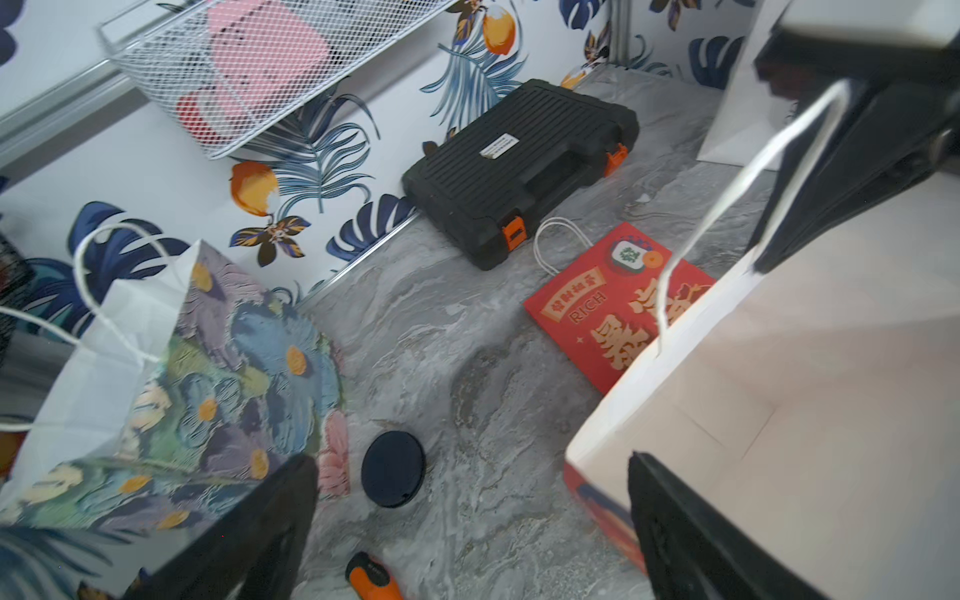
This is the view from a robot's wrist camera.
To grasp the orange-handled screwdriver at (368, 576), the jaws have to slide left.
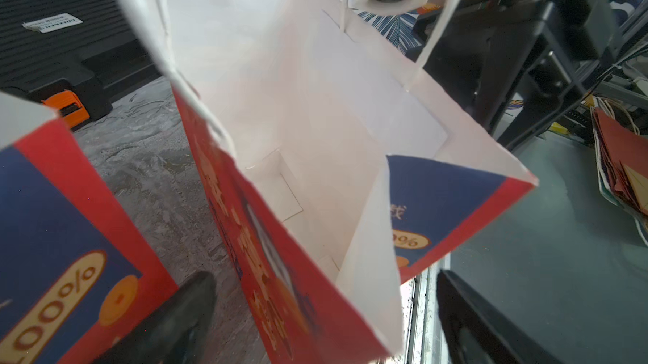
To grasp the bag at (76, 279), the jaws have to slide left.
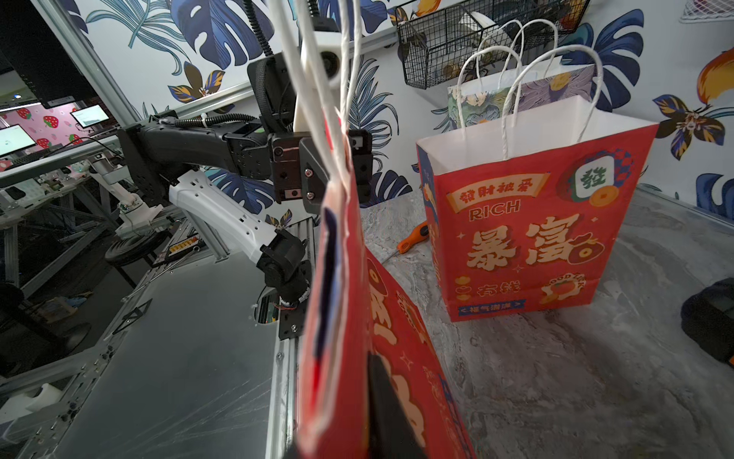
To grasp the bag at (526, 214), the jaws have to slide right.
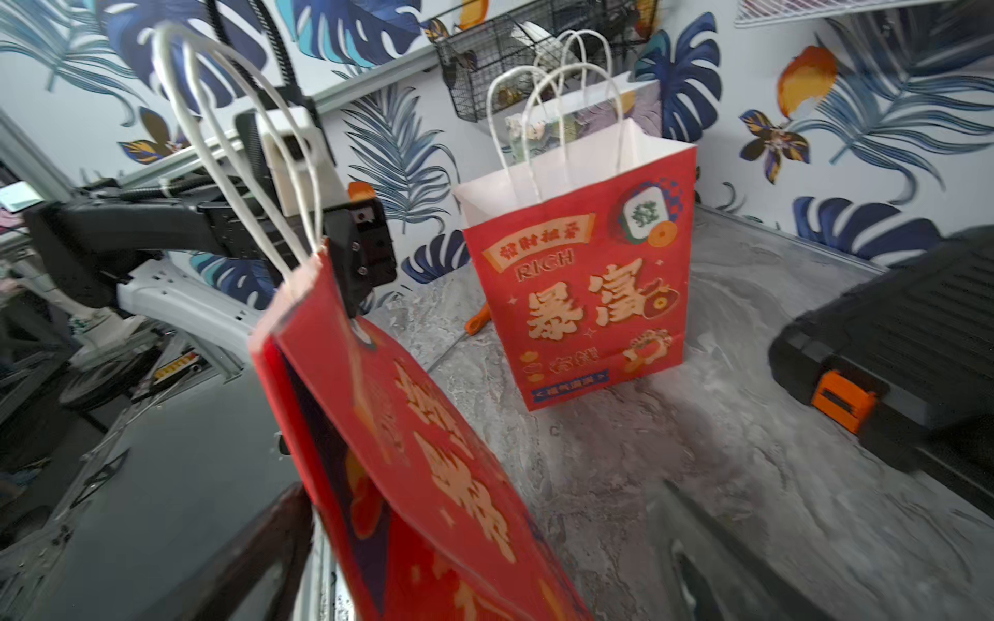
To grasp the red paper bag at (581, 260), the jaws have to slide right.
